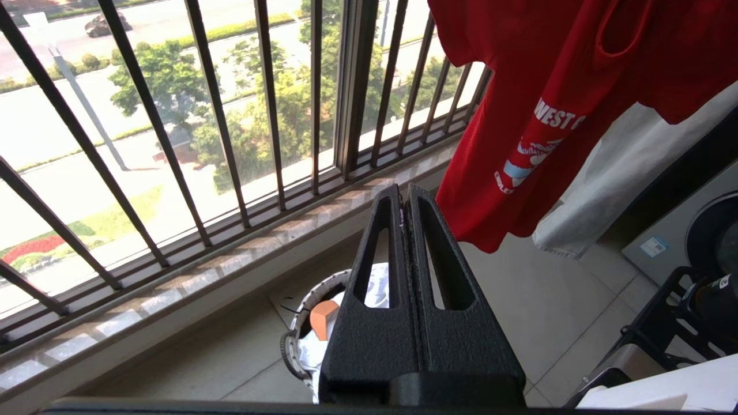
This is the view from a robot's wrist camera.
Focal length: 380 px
Prompt: depth from camera for the washing machine near x=692, y=236
Measure in inches. Tell me briefly.
Response: I'd estimate 51.5 inches.

Prompt: How far back from the lens is the basket near x=297, y=322? Measure in inches. Tell me briefly.
Response: I'd estimate 40.8 inches.

Prompt: Work out whether the surface at x=240, y=35 or the surface at x=294, y=321 is the more distant one. Tell me briefly.
Response: I'd go with the surface at x=294, y=321.

Prompt: Relative to the surface at x=109, y=270, how far back does the surface at x=474, y=84 sit? Measure in inches. Tell me briefly.
Response: My estimate is 18.2 inches.

Prompt: How much farther off is the surface at x=108, y=339 than the surface at x=689, y=389? Measure in inches. Tell me briefly.
Response: Roughly 27.7 inches.

Prompt: Let me know the depth of the surface at x=182, y=202. Measure in inches. Tell me briefly.
Response: Roughly 39.9 inches.

